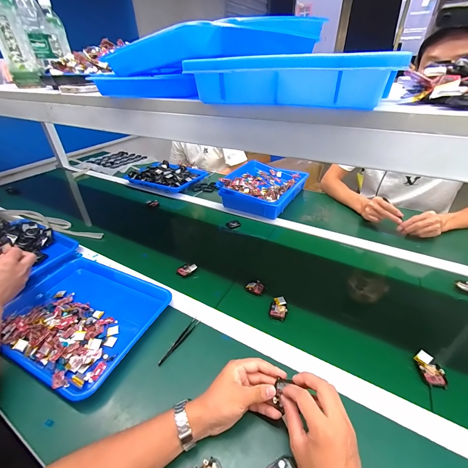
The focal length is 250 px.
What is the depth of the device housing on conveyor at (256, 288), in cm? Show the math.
Opposite edges: (244, 288), (265, 288)
Physical size parallel to the image plane: about 5.1 cm
Size in pixels = 265 - 244 = 21 px
Depth = focal length * physical size / size in pixels = 250 * 5.1 / 21 = 60.7 cm
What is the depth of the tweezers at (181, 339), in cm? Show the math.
Opposite edges: (197, 319), (158, 366)
Physical size parallel to the image plane: about 12.2 cm
Size in pixels = sqrt((197 - 158)^2 + (366 - 319)^2) = 61 px
Depth = focal length * physical size / size in pixels = 250 * 12.2 / 61 = 50.0 cm
